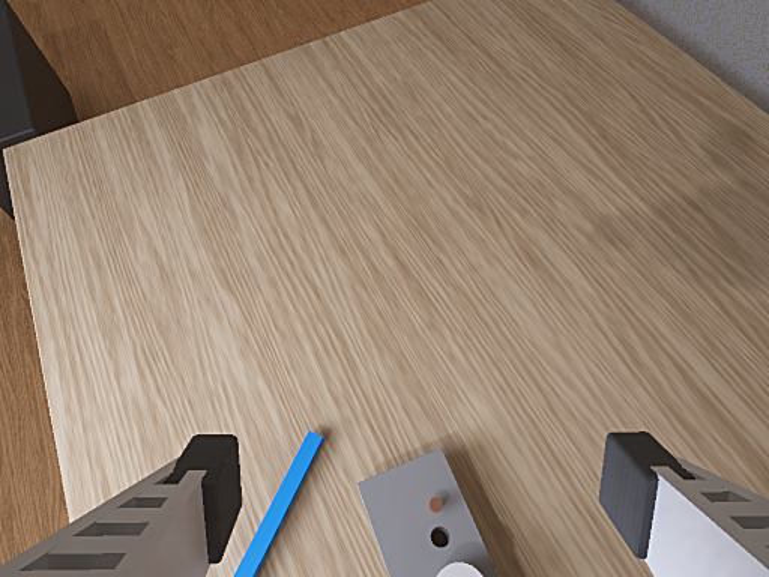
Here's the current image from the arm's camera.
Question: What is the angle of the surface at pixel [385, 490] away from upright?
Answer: Around 90 degrees

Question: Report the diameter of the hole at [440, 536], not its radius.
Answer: Around 1.4 centimeters

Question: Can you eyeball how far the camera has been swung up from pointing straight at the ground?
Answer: Around 31 degrees

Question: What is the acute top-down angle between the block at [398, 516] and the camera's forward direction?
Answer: Around 18 degrees

